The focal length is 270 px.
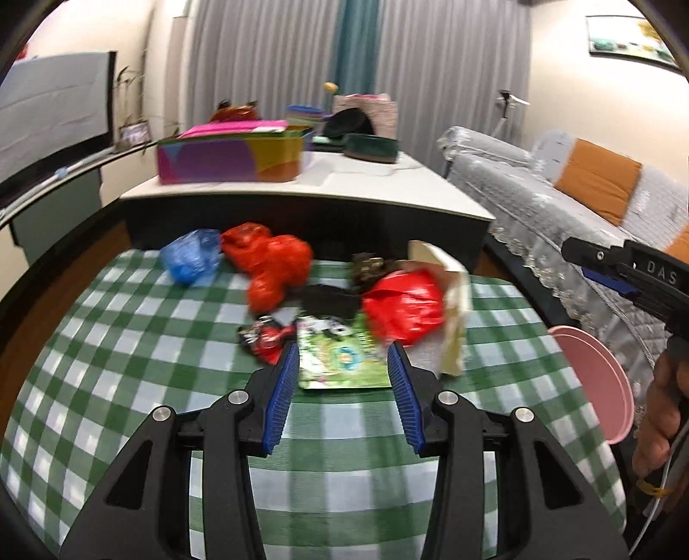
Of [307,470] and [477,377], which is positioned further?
[477,377]

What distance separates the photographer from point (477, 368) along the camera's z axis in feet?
0.805

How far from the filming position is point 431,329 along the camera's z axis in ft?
0.744

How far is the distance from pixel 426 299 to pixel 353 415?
0.405ft

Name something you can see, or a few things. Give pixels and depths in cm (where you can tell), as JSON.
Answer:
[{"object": "cream paper bag", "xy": [452, 301], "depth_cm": 21.3}, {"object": "crumpled red bag", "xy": [269, 258], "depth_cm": 26.6}, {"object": "green printed wrapper", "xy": [344, 362], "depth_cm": 22.4}, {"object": "blue plastic bag", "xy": [191, 256], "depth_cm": 29.4}, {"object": "pink bin", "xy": [598, 383]}, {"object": "green checked tablecloth", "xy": [128, 379], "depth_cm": 17.8}]

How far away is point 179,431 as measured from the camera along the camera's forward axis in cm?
6.2

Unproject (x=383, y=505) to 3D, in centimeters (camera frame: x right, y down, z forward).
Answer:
(2.7, 15.7, 13.5)

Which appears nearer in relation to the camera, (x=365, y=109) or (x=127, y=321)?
(x=127, y=321)

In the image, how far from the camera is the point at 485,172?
1.139 m

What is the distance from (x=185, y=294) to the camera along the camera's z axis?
28.8 centimetres

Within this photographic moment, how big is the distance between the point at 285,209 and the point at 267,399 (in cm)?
29.1

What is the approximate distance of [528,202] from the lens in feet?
2.728

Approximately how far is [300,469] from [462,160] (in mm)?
1683

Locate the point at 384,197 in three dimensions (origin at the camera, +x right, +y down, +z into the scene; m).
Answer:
(0.053, -0.113, 0.342)

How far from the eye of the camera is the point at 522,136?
175.0cm

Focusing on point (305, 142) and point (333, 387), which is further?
point (305, 142)

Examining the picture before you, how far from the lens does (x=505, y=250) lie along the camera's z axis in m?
1.002

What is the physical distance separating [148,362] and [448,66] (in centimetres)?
249.9
